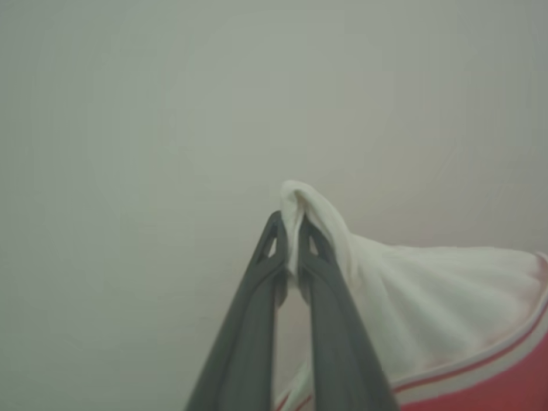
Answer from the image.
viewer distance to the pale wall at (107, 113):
333 millimeters
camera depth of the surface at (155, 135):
343 millimeters
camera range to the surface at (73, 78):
323 millimeters
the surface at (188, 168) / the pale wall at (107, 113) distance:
102 millimeters
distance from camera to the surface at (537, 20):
311 millimeters
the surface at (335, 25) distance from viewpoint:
325 millimeters
